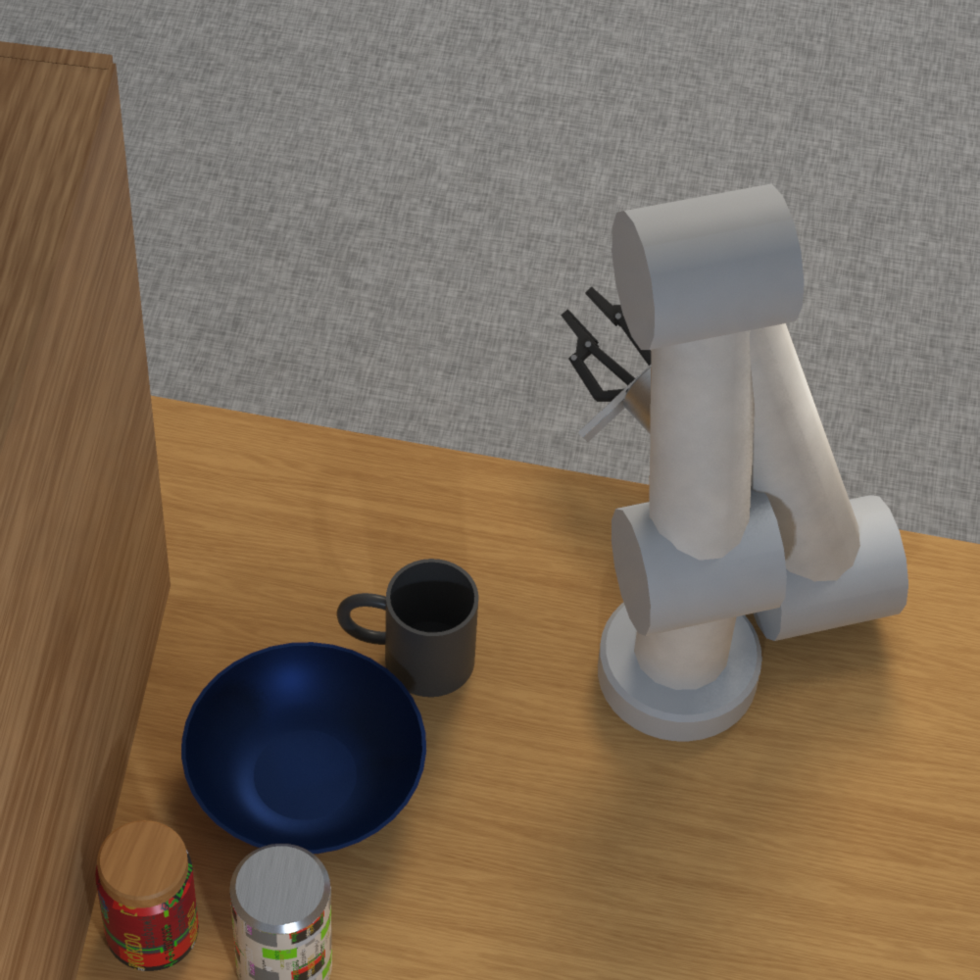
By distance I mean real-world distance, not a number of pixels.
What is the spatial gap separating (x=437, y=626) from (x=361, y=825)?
18.6 cm

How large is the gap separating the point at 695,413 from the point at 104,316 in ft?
1.28

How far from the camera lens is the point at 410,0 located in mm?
3534

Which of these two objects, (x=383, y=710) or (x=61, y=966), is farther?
(x=383, y=710)

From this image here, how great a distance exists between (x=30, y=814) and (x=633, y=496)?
25.62 inches

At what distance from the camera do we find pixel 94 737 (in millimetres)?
1820

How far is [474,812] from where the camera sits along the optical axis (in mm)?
1955

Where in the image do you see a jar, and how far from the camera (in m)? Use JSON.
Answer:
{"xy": [147, 896], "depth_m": 1.786}

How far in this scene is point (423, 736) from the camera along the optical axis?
1.94 meters

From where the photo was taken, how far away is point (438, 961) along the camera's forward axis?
1.89 m

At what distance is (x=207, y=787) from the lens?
6.327ft

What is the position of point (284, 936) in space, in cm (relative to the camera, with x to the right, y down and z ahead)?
(-13.4, 29.1, 176.7)

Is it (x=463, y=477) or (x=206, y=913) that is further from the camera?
(x=463, y=477)

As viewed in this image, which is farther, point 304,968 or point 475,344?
point 475,344

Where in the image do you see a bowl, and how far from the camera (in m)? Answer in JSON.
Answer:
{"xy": [304, 747], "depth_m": 1.976}

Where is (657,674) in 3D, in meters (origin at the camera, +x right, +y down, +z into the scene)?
(0.122, 0.134, 1.975)

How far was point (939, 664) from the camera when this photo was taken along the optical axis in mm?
2043

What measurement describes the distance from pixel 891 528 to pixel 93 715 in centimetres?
60.0

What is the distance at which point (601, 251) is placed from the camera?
3.29 m
